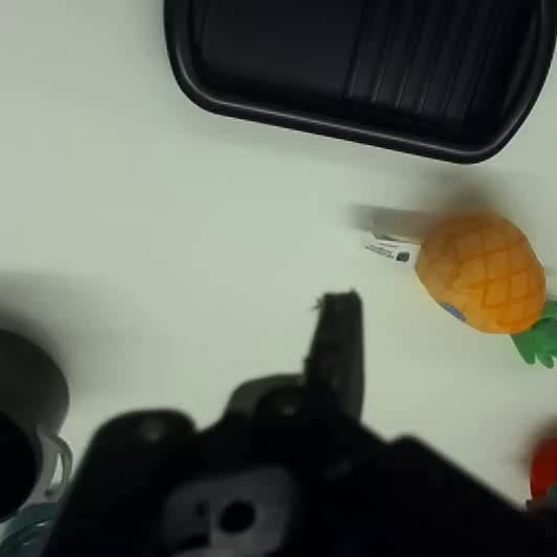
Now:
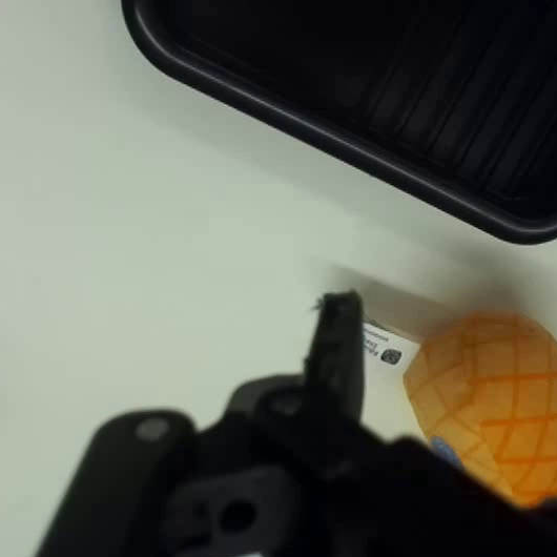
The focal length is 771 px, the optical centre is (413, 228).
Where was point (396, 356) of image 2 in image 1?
[406, 256]
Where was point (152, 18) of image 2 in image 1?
[195, 79]
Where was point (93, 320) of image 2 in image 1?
[203, 276]
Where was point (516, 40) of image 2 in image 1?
[438, 26]
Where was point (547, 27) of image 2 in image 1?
[457, 11]
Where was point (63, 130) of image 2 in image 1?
[154, 161]
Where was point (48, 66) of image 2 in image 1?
[135, 123]
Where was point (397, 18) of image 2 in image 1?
[353, 32]
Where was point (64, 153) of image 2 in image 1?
[158, 175]
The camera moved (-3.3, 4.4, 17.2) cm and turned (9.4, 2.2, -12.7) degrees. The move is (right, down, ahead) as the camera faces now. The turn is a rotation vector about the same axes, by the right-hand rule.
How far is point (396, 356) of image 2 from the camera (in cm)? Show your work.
Same point in image 1: (406, 256)
Lens distortion: small
Without the rotation = (406, 256) rotated by (-9.4, -2.2, 12.7) degrees = (356, 378)
Disparity in x = 356 - 396 = -40 px
Pixels from centre = 356 - 413 = -57 px
Depth = (focal length * move right - pixels from centre * move ahead) / disparity = (771 * (-3.3) - (-57) * 17.2) / (-40) = (-2544.3 - (-980.4)) / (-40) = -1563.9 / (-40) = 39.1 cm
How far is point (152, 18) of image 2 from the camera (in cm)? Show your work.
Same point in image 1: (195, 79)
Lens distortion: small
Without the rotation = (195, 79) rotated by (-9.4, -2.2, 12.7) degrees = (192, 159)
Disparity in y = 159 - 18 = 141 px
Pixels from centre = 159 - 228 = -69 px
Depth = (focal length * move down - pixels from centre * move ahead) / disparity = (771 * 4.4 - (-69) * 17.2) / 141 = (3392.4 - (-1186.8)) / 141 = 4579.2 / 141 = 32.5 cm
